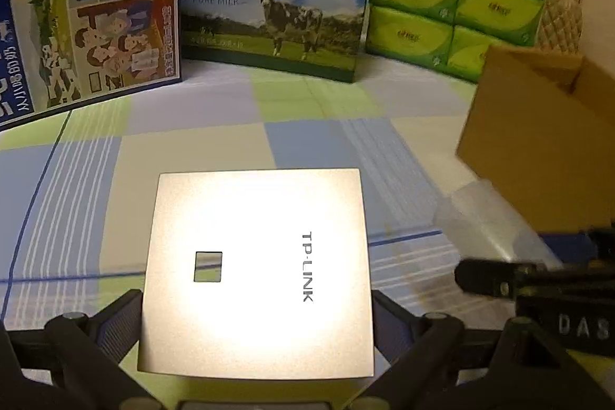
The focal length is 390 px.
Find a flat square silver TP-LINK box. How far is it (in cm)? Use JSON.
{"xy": [257, 271], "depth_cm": 14.0}
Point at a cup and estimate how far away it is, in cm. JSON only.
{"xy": [484, 222], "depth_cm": 18.0}
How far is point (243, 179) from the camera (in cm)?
15.9
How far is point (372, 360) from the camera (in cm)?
12.2
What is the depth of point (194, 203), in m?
0.155
